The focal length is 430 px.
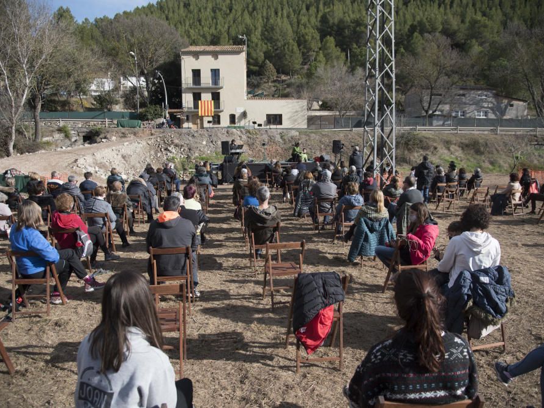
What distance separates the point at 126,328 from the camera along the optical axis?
6.00 ft

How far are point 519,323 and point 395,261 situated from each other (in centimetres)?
144

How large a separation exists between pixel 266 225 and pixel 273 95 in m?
53.2

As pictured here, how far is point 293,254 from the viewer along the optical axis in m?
7.38

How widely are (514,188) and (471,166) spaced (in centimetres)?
2069

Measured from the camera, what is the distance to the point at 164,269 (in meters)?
4.83

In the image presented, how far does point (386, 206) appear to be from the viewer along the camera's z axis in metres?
8.61

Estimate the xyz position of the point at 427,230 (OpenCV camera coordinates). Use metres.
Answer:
(1.81, 0.31, 5.00)

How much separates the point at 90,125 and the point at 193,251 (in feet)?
108

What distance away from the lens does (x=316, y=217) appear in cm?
898

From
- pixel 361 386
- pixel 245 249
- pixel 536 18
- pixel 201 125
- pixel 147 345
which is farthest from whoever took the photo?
pixel 536 18

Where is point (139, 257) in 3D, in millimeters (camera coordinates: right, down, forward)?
(-2238, 897, 7279)

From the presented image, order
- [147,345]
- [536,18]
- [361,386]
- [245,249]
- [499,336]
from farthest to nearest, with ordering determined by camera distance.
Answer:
[536,18], [245,249], [499,336], [361,386], [147,345]

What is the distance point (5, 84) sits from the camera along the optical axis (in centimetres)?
2767

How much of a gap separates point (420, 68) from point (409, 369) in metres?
49.9

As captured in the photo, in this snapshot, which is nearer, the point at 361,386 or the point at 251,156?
the point at 361,386

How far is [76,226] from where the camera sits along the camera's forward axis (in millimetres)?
5421

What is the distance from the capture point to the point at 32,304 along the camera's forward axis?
17.1 ft

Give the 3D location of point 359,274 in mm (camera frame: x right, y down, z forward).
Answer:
(1281, 1030, 6293)

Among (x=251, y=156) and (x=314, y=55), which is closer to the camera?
(x=251, y=156)

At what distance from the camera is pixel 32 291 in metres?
5.63

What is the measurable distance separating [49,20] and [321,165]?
24.5 meters

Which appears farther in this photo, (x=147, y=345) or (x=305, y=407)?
(x=305, y=407)
